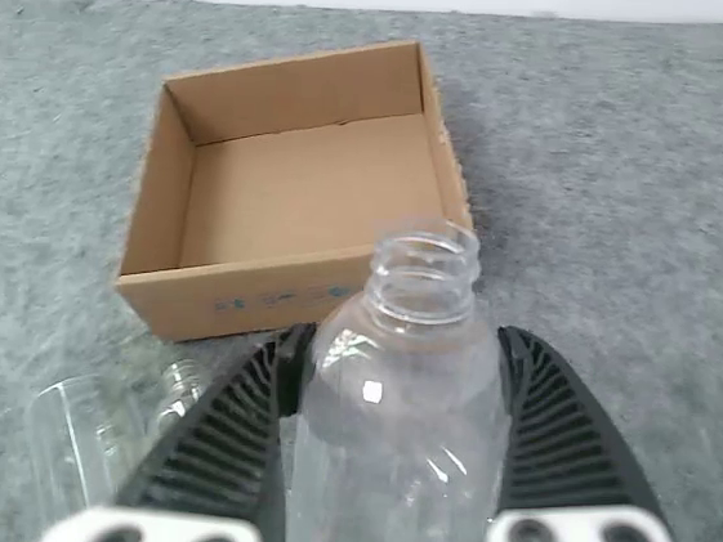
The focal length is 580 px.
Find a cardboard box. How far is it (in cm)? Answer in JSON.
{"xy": [282, 161], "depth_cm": 37.6}
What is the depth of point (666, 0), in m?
0.434
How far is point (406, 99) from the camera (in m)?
0.378
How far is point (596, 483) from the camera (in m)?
0.083
